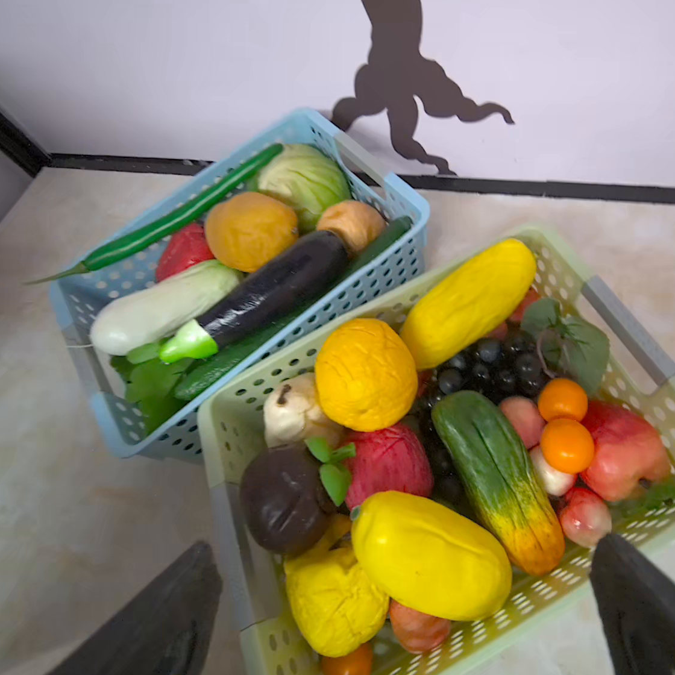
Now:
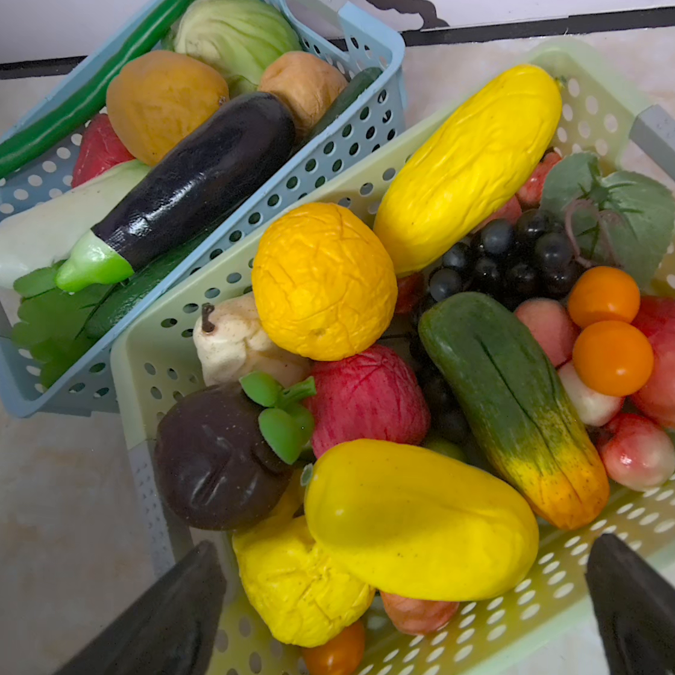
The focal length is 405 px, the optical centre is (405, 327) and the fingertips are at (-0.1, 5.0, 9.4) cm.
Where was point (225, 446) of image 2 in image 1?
[297, 489]
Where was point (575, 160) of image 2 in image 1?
[545, 301]
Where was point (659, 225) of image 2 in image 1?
[600, 354]
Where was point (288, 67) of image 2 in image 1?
[345, 213]
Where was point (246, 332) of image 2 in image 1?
[306, 406]
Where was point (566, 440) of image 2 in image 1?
[533, 503]
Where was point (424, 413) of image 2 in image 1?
[430, 476]
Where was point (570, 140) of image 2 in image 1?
[543, 283]
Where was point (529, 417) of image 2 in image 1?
[507, 485]
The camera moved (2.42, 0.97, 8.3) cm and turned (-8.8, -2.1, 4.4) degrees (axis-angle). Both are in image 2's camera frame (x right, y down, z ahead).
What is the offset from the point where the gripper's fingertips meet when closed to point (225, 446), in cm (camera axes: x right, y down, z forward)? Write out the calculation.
Match in image 1: (297, 489)
Lens distortion: small
Without the rotation = (297, 489) rotated by (8.8, 2.1, -4.4) degrees = (327, 426)
Shift in x = 327 - 225 = 102 px
Pixels from centre = 327 - 405 = -78 px
Depth = (focal length * move right - pixels from centre * move ahead) / shift = (405 * 2.42 - (-78) * 8.3) / 102 = (980.1 - (-647.4)) / 102 = 1627.5 / 102 = 16.0 cm
Right of the camera ≈ -7.1 cm
Down from the camera ≈ 4.4 cm
Offset = (right, down, depth) - fingertips = (-7.1, 4.4, 16.0) - (-0.1, 5.0, 9.4) = (-7.0, -0.6, 6.6) cm
Between the fingers? no
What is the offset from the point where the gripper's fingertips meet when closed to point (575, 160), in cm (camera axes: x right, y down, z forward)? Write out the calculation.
Match in image 1: (545, 301)
Lens distortion: small, but non-square pixels can throw off triangulation
Estimated depth ≈ 21.2 cm
Right of the camera ≈ 8.9 cm
Down from the camera ≈ -8.2 cm
Offset = (right, down, depth) - fingertips = (8.9, -8.2, 21.2) - (-0.1, 5.0, 9.4) = (9.0, -13.2, 11.8) cm
Between the fingers? no
